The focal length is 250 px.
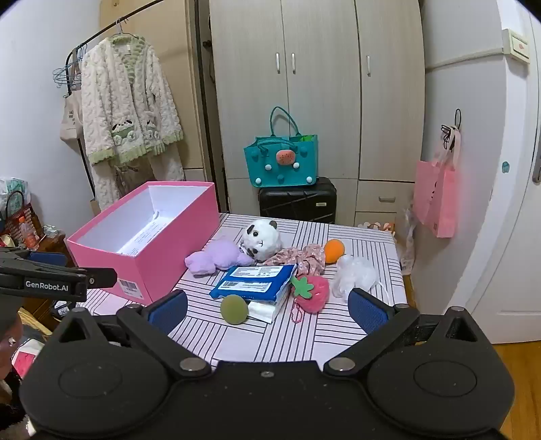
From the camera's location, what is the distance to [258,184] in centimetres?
111.8

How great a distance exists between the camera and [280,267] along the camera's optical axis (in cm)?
39.3

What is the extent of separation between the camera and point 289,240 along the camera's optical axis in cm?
53.4

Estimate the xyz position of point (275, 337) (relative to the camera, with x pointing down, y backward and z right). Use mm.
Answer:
(142, -332, 13)

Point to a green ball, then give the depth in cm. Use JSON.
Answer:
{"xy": [234, 309], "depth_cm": 34.6}

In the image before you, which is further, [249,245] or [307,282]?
[249,245]

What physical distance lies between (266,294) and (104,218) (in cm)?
38.9

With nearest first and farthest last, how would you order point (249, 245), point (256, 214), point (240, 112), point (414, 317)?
point (414, 317)
point (249, 245)
point (240, 112)
point (256, 214)

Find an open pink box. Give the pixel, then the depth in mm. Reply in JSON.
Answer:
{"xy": [149, 267], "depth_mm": 358}

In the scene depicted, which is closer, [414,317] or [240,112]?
[414,317]

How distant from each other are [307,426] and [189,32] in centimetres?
154.1

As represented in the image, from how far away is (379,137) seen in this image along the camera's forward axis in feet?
3.56

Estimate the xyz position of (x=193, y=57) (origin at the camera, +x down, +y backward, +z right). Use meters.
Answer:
(-0.983, -1.098, -0.399)

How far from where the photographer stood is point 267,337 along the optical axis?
33.3cm

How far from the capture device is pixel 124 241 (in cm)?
53.5

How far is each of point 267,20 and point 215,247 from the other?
3.579 ft

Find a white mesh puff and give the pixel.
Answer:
(355, 276)

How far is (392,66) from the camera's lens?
880 mm

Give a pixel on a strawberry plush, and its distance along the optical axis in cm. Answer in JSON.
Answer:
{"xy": [311, 293], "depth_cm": 35.6}

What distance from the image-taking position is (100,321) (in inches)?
3.04

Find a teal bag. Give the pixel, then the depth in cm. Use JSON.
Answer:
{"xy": [282, 159], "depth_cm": 100.7}

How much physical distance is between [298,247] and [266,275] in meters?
0.15

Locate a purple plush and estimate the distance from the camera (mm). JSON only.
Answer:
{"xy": [218, 257], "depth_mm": 446}
